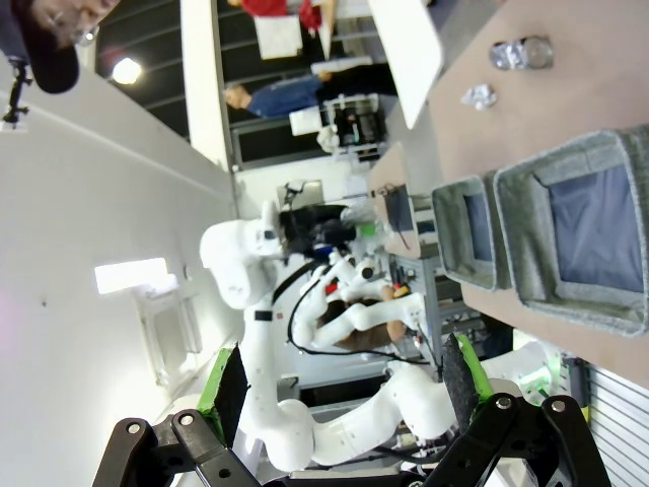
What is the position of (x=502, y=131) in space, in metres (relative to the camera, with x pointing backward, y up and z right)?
(-0.623, 0.230, 0.341)

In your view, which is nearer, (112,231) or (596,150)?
(596,150)

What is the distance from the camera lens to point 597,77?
0.34 m

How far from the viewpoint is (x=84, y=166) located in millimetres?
2074

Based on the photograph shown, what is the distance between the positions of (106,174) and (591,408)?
292.1 cm

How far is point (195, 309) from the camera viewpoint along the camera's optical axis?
3.61m

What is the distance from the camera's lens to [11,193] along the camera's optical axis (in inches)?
53.70

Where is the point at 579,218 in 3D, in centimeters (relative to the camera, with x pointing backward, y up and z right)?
(-44.4, 4.9, 37.0)

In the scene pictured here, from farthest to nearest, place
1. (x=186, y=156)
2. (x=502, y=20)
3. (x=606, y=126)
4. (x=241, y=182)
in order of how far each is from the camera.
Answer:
(x=241, y=182) > (x=186, y=156) > (x=502, y=20) > (x=606, y=126)

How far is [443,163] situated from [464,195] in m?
0.16

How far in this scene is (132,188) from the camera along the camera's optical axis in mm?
2715

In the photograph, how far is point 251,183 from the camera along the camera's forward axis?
6026 mm

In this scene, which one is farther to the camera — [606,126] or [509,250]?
[509,250]

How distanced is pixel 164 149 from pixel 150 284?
1.50 meters

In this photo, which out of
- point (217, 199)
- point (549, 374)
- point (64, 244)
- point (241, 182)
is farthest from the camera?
point (241, 182)

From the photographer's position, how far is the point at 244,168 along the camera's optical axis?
6002mm

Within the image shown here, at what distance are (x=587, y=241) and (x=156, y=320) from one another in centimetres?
294.4

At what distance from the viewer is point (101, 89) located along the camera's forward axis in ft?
7.49

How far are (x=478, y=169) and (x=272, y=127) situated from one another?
5739 mm

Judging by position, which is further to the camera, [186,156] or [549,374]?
[186,156]

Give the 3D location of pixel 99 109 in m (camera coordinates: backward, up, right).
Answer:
(-2.276, 1.070, -1.655)

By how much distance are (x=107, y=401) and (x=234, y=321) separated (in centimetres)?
314.5

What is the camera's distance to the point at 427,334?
1940mm
